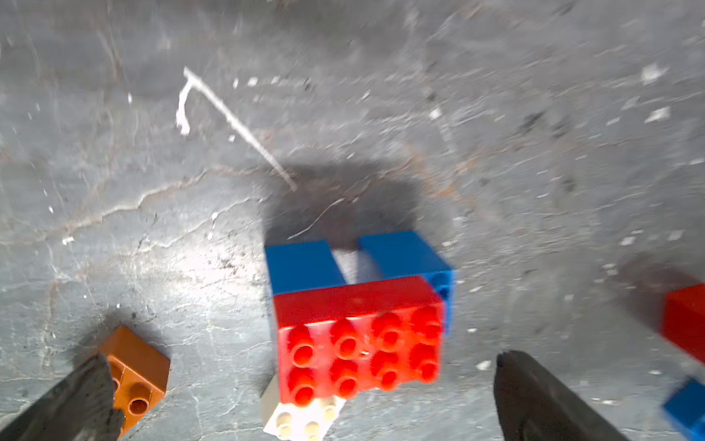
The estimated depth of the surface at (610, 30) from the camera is 20.4 cm.
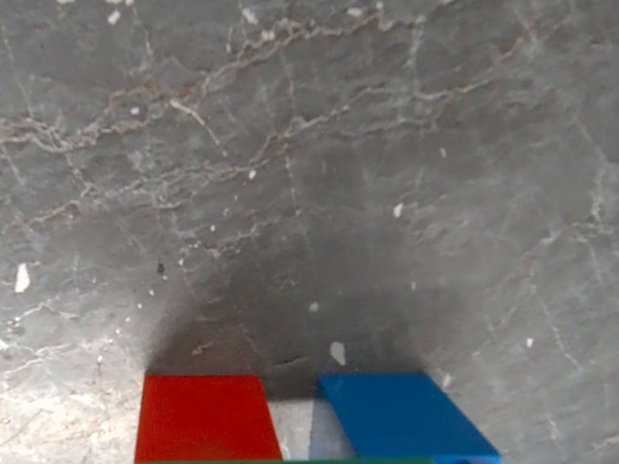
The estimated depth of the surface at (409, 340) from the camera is 15.3 cm.
